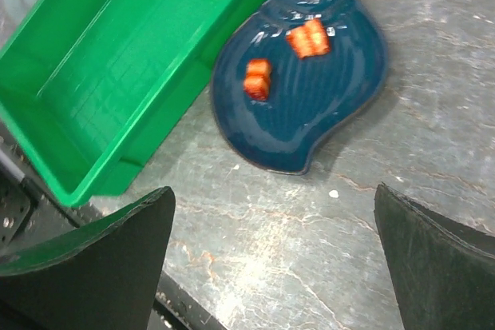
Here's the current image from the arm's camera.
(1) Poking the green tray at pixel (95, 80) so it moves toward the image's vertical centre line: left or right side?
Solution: left
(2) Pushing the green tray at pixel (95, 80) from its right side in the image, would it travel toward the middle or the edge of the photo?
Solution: the edge
